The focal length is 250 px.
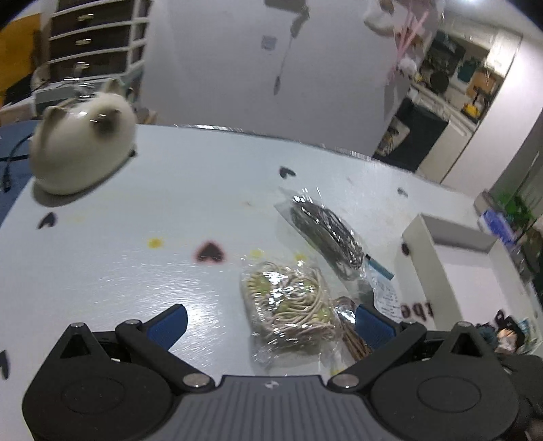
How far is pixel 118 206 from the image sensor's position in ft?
0.885

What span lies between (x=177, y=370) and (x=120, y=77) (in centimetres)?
89.2

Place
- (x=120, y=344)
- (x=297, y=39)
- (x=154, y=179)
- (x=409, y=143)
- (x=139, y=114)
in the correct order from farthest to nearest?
(x=409, y=143) → (x=139, y=114) → (x=297, y=39) → (x=154, y=179) → (x=120, y=344)

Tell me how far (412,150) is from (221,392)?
156.2 centimetres

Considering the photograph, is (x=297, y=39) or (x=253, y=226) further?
(x=297, y=39)

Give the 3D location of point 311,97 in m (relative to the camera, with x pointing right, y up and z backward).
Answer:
(0.176, 0.650, -0.944)

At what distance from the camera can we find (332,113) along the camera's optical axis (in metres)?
1.011

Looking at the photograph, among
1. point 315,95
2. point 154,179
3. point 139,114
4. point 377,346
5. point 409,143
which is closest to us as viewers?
point 377,346

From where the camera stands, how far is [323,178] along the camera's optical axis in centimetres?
41.4

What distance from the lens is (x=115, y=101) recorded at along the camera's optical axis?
0.253 m

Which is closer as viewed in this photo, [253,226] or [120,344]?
[120,344]

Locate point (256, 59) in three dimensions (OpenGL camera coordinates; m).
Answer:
(-0.056, 0.741, -0.794)

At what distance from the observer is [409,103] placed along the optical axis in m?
1.011

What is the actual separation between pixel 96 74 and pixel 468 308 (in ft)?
3.728

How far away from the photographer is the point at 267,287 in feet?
0.748

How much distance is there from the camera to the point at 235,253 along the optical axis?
0.897 ft

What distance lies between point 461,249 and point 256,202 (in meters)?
0.420

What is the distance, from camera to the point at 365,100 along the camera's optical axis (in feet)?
3.136

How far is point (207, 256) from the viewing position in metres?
0.262

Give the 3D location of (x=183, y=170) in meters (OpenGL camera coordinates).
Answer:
(-0.126, 0.112, -0.338)

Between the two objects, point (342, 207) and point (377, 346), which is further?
point (342, 207)

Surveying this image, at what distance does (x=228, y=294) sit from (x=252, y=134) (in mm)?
335

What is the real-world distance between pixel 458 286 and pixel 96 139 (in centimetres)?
58.1
